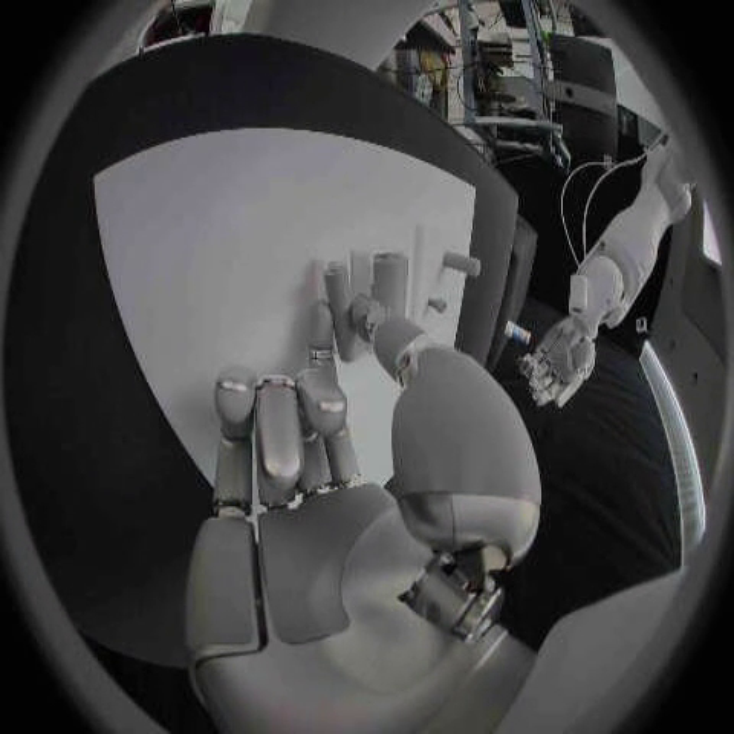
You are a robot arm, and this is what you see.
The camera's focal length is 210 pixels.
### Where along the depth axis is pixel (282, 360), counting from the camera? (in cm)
13.6

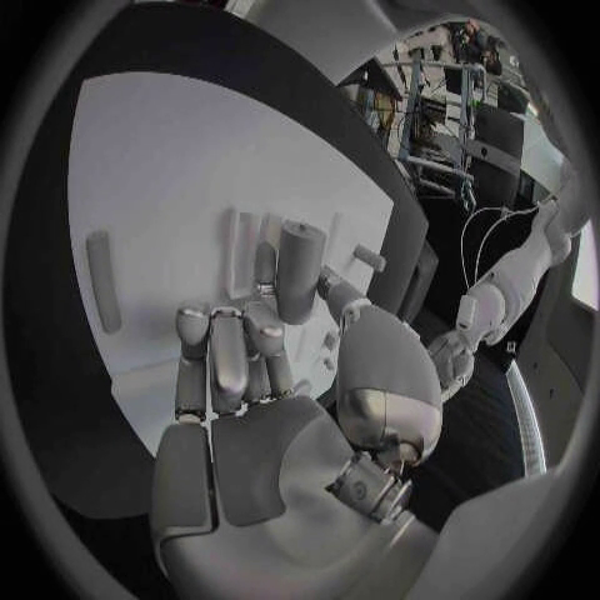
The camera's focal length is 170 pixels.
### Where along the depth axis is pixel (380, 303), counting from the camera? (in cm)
42.5

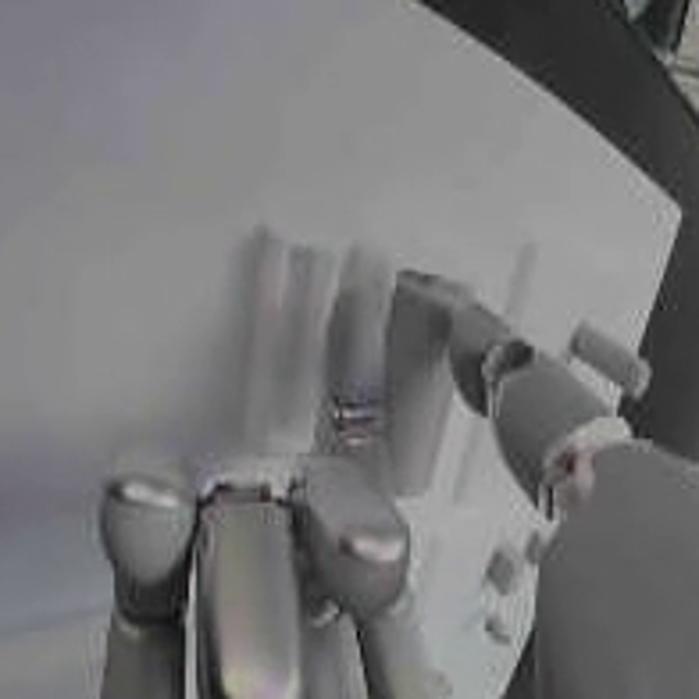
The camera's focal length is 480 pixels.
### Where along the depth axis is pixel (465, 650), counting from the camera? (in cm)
30.5

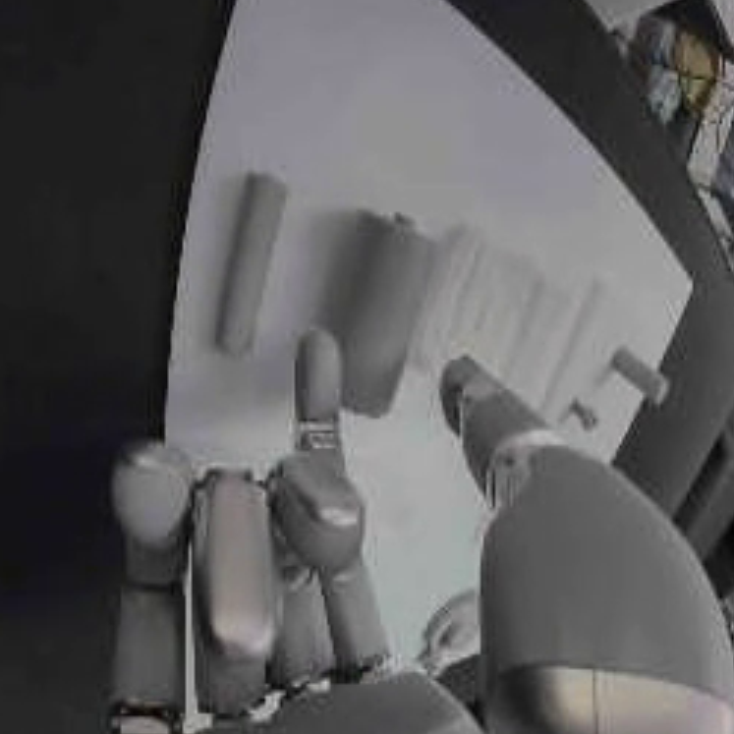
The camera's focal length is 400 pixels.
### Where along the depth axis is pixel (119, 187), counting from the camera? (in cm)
12.1

